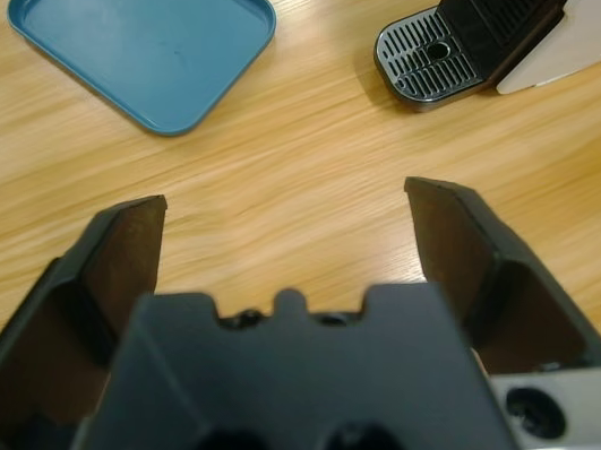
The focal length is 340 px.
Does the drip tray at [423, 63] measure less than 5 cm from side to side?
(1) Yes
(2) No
2
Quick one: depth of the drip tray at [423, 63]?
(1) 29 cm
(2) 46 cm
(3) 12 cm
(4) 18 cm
1
